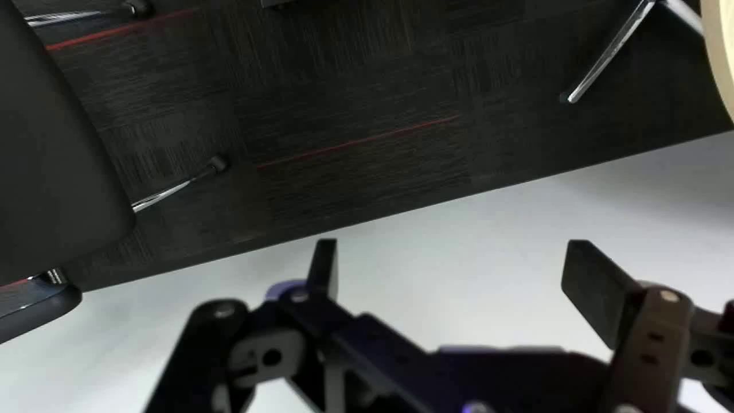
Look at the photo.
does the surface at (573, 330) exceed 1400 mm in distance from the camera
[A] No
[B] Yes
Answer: A
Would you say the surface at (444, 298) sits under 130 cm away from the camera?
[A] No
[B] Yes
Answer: B
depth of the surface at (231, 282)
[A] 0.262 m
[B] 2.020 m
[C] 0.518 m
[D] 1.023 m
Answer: D
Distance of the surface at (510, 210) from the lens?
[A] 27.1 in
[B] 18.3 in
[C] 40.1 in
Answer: C
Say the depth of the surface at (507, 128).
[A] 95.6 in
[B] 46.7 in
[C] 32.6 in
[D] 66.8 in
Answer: B
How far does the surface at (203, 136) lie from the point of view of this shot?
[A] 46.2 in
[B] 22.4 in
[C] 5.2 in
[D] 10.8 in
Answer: A
